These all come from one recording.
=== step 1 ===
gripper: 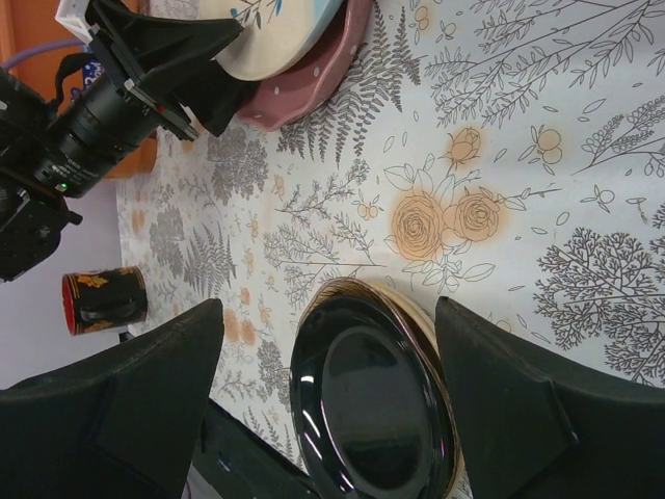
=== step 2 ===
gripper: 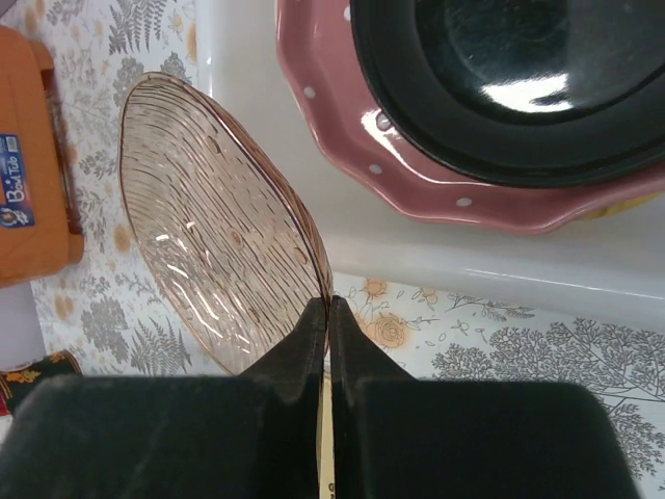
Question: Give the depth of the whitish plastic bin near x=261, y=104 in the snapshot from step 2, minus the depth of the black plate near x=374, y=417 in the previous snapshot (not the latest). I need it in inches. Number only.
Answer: 4.0

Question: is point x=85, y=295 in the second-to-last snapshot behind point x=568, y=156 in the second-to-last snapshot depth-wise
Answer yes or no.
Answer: Yes

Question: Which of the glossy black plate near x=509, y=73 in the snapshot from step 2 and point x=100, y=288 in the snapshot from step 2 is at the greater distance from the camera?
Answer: point x=100, y=288 in the snapshot from step 2

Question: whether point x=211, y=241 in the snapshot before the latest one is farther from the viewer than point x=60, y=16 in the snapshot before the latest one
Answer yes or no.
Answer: Yes

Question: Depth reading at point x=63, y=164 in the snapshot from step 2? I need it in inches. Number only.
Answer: 23.8

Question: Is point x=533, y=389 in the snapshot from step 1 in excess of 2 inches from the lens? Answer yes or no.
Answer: Yes

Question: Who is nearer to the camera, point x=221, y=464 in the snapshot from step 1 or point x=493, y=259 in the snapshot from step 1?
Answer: point x=493, y=259 in the snapshot from step 1

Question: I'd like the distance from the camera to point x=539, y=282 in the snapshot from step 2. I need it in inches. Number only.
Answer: 5.6

